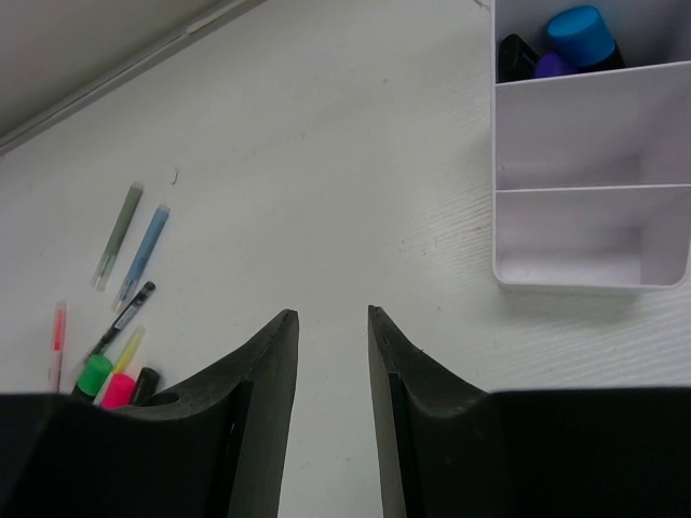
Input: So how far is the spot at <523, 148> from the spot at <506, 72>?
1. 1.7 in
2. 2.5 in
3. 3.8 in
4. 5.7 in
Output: 2.
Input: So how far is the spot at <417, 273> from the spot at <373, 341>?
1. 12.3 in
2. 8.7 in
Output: 2.
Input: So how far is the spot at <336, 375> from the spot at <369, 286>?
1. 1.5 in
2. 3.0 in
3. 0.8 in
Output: 2.
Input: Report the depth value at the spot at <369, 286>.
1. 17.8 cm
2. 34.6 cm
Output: 2.
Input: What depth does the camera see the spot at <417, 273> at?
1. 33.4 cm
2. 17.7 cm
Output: 1.
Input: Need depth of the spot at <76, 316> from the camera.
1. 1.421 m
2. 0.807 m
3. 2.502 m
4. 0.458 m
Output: 4.
